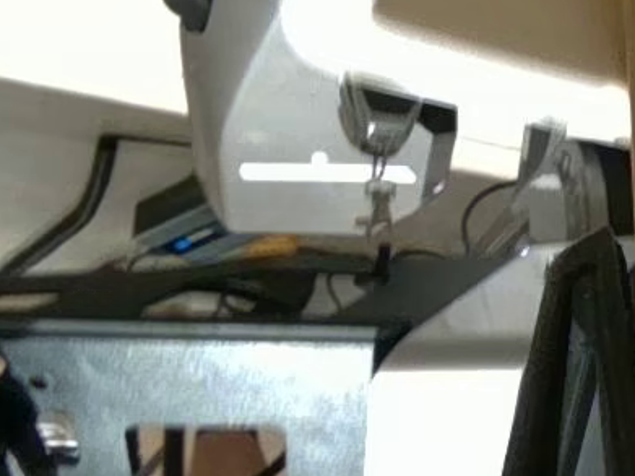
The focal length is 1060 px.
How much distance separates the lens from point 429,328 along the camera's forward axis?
1.144 feet

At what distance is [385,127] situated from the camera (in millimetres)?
397

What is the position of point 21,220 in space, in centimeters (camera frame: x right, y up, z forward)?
(-31.4, 1.6, 128.3)

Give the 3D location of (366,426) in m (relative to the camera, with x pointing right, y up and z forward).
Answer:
(0.017, -0.065, 0.367)

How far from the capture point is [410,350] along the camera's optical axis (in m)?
0.347

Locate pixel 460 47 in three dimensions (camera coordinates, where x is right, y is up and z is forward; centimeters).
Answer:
(1.7, 2.3, 12.7)

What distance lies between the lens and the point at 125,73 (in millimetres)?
1098

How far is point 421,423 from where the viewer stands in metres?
0.362

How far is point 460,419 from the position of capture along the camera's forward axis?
359mm

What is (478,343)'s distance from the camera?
13.63 inches

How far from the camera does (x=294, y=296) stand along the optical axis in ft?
1.185

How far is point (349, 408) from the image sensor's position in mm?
363
